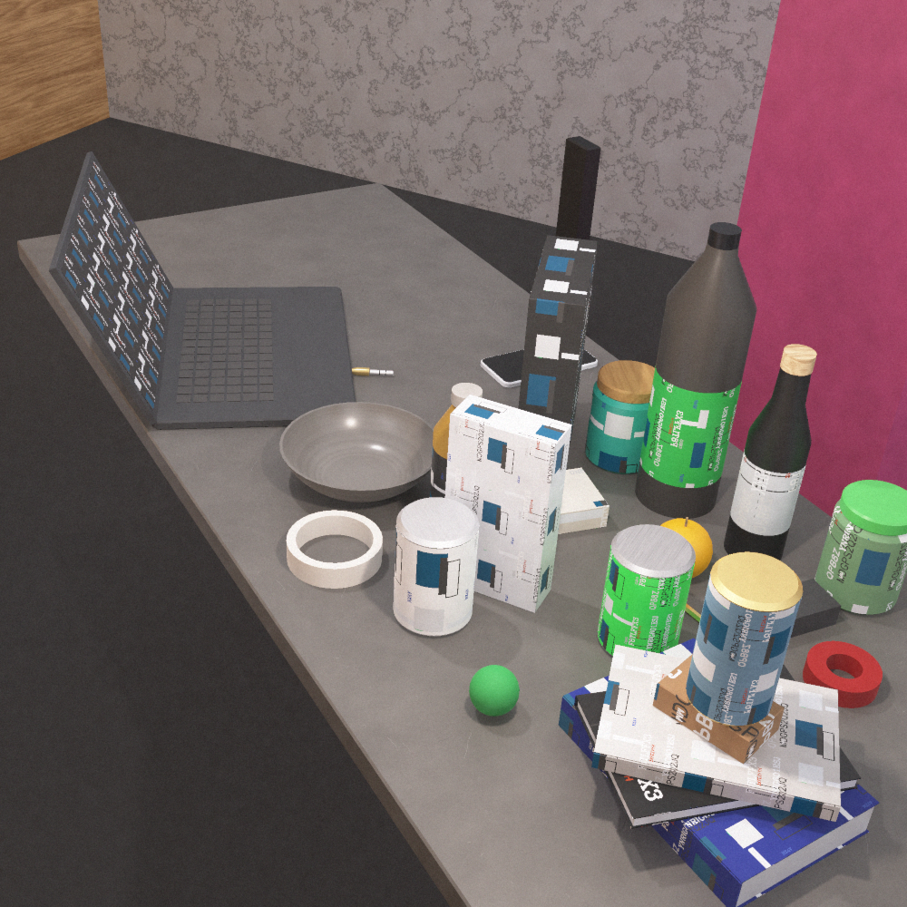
depth of the bottle @ (x=774, y=462)
Tell me briefly.
=> The bottle @ (x=774, y=462) appears at a camera distance of 45.8 inches.
Which one is deeper in the image, the point at (x=192, y=155) or the can @ (x=646, y=589)? Answer in a sentence.
=> Comparing the can @ (x=646, y=589) with the point at (x=192, y=155), the object at greater depth is the point at (x=192, y=155).
distance camera the point at (x=492, y=564)
Answer in a sentence.
=> From the viewpoint of this photo, the point at (x=492, y=564) is 45.2 inches away.
what depth is the point at (x=171, y=358) at
Answer in a sentence.
=> The range from the camera to the point at (x=171, y=358) is 58.8 inches.
How far does the point at (x=492, y=419) lie from the point of view of this shot? Answer in a sentence.
=> The point at (x=492, y=419) appears at a camera distance of 42.5 inches.
Estimate the true distance between the bottle @ (x=774, y=462) and the point at (x=192, y=155). Answer in a sentence.
=> In the real scene, the bottle @ (x=774, y=462) and the point at (x=192, y=155) are separated by 141.9 inches, point to point.
The point at (x=326, y=528) or the point at (x=69, y=52), farther from camera? Answer in a sentence.
=> Comparing the point at (x=69, y=52) and the point at (x=326, y=528), the more distant object is the point at (x=69, y=52).
From where this photo was taken, how far away is the point at (x=905, y=714)? Answer in a sentence.
=> Relative to the camera, the point at (x=905, y=714) sits at a depth of 42.1 inches.
